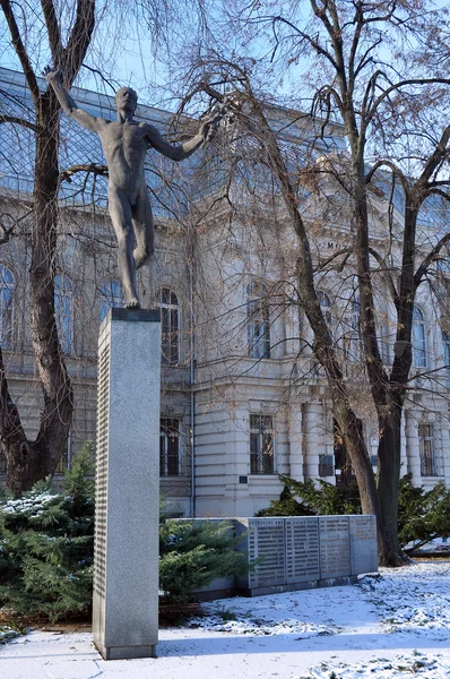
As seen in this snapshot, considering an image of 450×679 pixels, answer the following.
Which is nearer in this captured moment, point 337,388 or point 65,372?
point 65,372

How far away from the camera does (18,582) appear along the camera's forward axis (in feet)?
32.3

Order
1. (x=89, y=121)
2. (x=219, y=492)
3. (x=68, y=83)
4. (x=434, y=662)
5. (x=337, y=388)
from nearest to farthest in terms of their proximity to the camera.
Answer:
(x=434, y=662), (x=89, y=121), (x=68, y=83), (x=337, y=388), (x=219, y=492)

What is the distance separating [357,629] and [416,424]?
2952 centimetres

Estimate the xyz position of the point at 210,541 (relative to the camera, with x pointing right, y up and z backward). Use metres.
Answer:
(-0.19, -2.65, -10.66)

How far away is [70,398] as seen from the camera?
13.2 meters

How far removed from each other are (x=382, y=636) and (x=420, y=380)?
25.7 metres

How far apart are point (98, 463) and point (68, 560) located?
1405 millimetres

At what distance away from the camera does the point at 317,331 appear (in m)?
16.6

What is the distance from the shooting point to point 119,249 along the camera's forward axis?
875 centimetres

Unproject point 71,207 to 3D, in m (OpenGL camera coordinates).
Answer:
(-2.38, 2.04, -12.59)

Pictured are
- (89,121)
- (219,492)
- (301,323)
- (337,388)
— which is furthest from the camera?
(219,492)

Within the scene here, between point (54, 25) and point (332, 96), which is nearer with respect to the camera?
point (54, 25)

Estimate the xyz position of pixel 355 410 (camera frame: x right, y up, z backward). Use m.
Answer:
(2.85, -1.54, -17.72)

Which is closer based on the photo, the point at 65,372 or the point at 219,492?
the point at 65,372

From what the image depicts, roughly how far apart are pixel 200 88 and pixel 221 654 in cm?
1065

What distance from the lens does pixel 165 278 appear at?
1434 cm

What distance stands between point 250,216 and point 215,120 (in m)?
4.92

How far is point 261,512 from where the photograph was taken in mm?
21703

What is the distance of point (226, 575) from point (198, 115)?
29.4 ft

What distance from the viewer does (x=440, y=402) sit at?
37.8 m

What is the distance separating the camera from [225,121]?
500 inches

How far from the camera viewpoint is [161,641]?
8477mm
